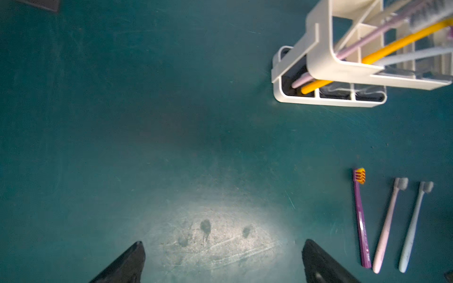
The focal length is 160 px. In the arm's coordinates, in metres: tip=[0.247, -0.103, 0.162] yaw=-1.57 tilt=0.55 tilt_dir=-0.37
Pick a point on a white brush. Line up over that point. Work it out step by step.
White brush: pixel (400, 185)
Going straight down, the gripper lands at: (201, 194)
Offset right in the picture ≈ 0.392 m
Offset up in the picture ≈ 0.003 m
Picture right, in the arm's axes = (cos(yaw), sin(yaw)) = (cos(-1.57), sin(-1.57)) = (0.001, -1.000)
Picture up, in the arm's axes = (-sin(yaw), cos(yaw)) = (1.000, 0.001)
Move = offset right × picture right + offset up × picture up = 0.392 × (0.001, -1.000) + 0.003 × (1.000, 0.001) = (0.003, -0.392) m
New position = tip + move = (0.247, -0.103) + (0.003, -0.392) = (0.250, -0.495) m
Distance to move = √(0.003² + (-0.392)²) = 0.392 m
Lined up already (within 0.02 m)? 0.392 ≥ 0.02, so no
